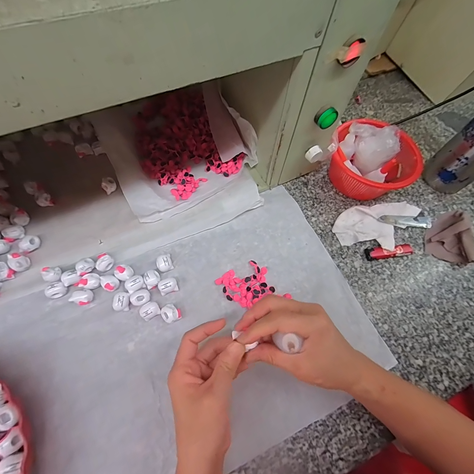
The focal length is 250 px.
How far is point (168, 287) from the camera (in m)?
0.35
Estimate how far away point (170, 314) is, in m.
0.33
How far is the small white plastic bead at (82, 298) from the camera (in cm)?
34.2
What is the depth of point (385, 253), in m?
0.40
